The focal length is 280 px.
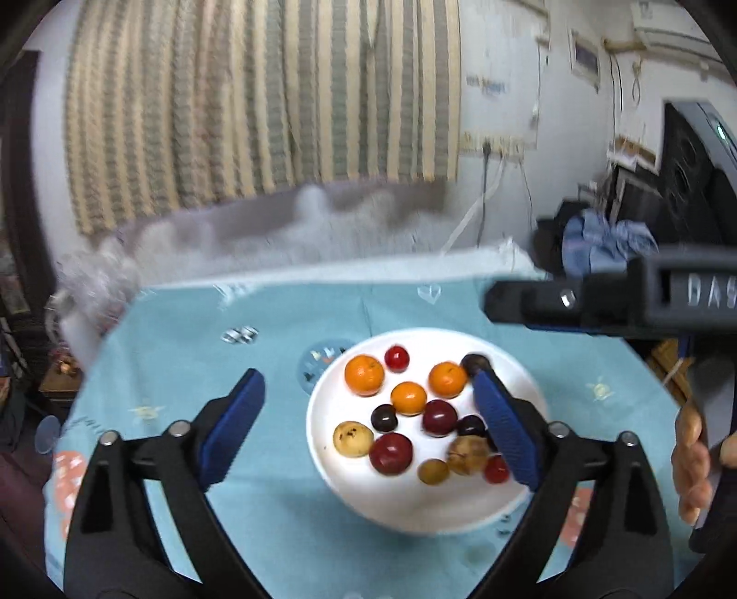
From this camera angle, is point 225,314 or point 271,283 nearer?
point 225,314

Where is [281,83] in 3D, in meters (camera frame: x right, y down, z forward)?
(-0.246, -0.589, 0.608)

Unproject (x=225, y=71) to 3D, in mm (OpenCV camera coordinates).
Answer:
(-390, -604, 521)

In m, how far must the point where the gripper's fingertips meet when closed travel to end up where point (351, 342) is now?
0.254

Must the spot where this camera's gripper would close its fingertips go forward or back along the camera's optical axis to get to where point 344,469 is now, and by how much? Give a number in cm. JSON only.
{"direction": "forward", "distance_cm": 9.6}

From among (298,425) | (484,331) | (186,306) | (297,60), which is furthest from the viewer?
(297,60)

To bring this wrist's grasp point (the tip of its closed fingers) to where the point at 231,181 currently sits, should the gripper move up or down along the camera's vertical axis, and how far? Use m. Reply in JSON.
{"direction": "up", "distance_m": 0.351}

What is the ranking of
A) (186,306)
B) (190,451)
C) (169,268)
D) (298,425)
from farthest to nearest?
(169,268)
(186,306)
(298,425)
(190,451)

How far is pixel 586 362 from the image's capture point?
1.023 ft

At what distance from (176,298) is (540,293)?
1.891 feet

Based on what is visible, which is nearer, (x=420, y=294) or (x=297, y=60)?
(x=420, y=294)

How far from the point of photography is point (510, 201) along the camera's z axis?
106.8 cm

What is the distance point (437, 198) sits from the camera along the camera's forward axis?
1015mm

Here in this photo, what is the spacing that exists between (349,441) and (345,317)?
22.0cm

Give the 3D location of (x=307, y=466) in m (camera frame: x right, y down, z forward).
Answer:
(-0.059, 0.170, 0.236)

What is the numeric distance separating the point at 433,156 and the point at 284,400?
82.0 cm

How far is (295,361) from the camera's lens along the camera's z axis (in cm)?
35.3

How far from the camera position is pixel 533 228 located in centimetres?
115.5

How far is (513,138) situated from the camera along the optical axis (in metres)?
0.930

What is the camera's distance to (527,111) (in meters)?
0.869

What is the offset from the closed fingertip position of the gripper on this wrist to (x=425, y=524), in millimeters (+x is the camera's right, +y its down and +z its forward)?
(47, 156, 40)

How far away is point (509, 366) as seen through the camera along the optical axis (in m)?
0.307

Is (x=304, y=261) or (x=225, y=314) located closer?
(x=225, y=314)

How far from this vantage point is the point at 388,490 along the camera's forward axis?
0.212 meters

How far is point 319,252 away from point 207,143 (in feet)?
1.871

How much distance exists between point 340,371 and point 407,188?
830 mm

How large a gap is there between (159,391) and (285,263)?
78.8cm
